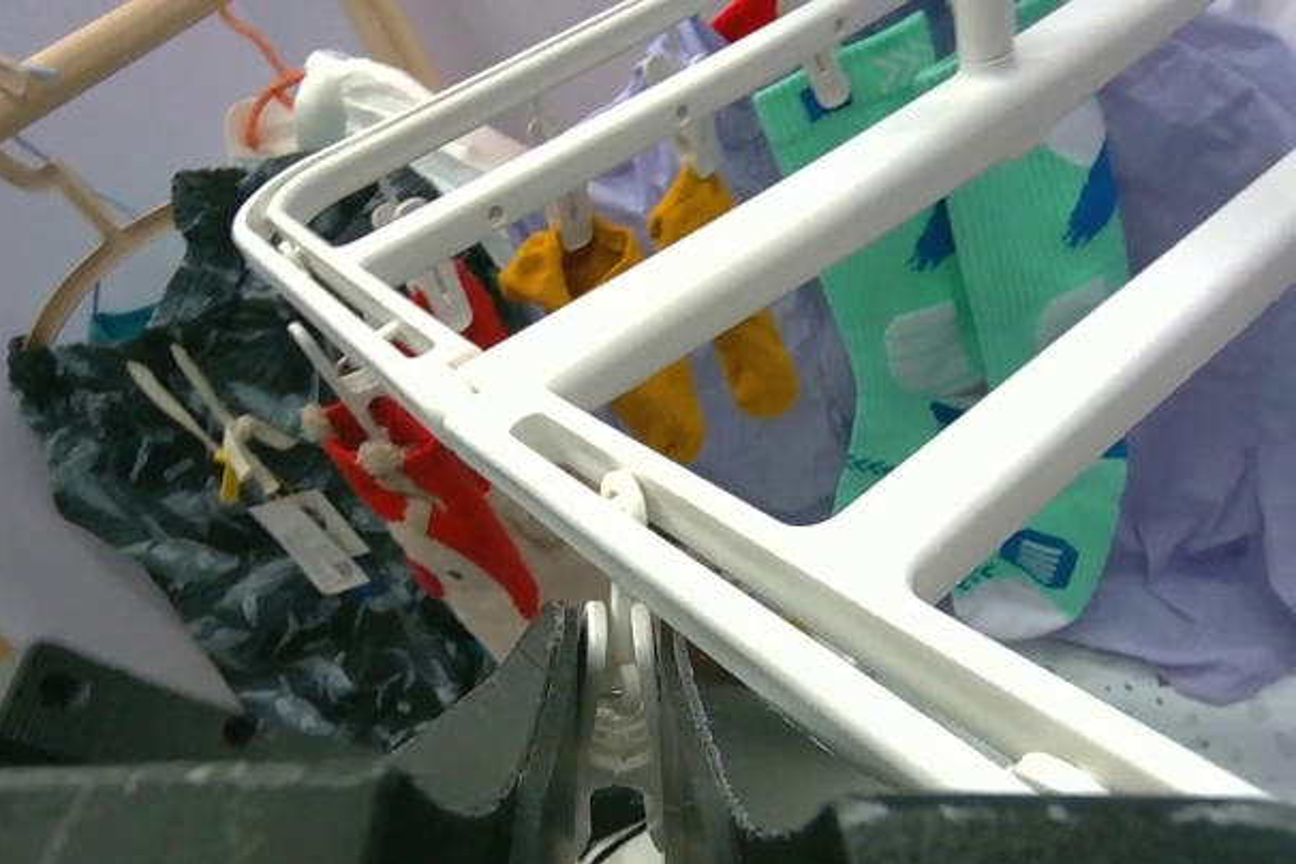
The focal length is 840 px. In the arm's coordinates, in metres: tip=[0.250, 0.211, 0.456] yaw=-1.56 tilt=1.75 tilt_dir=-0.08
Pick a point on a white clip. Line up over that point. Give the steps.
White clip: pixel (634, 689)
Where the gripper would land: (621, 627)
Offset right in the image ≈ 0.006 m
Offset up in the image ≈ -0.021 m
Image right, in the arm's axes = (cos(yaw), sin(yaw)) = (cos(-1.56), sin(-1.56)) = (0.011, -1.000)
Image up, in the arm's axes = (-sin(yaw), cos(yaw)) = (1.000, 0.011)
Move = offset right * image right + offset up * image up = 0.006 * (0.011, -1.000) + (-0.021) * (1.000, 0.011) = (-0.021, -0.006) m
New position = tip + move = (0.250, 0.211) + (-0.021, -0.006) = (0.229, 0.205) m
Length of the move = sqrt((-0.021)^2 + (-0.006)^2) = 0.022 m
Lined up before moving (within 0.02 m)? 0.022 >= 0.02, so no
